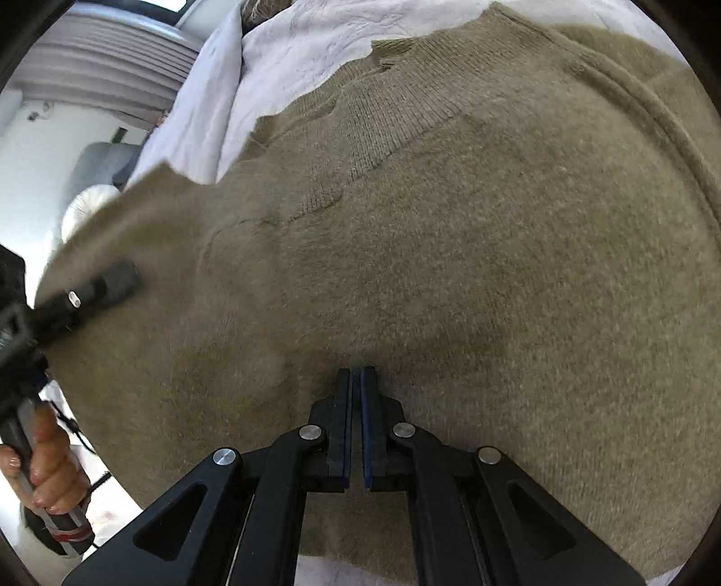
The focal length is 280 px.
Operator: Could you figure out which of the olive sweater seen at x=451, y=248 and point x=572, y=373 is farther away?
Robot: the olive sweater seen at x=451, y=248
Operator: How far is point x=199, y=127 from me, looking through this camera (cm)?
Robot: 32.2 centimetres
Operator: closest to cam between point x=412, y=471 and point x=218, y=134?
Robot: point x=412, y=471
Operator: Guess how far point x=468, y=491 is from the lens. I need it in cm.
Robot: 6.4 centimetres
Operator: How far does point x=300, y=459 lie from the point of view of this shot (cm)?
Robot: 7.0 centimetres
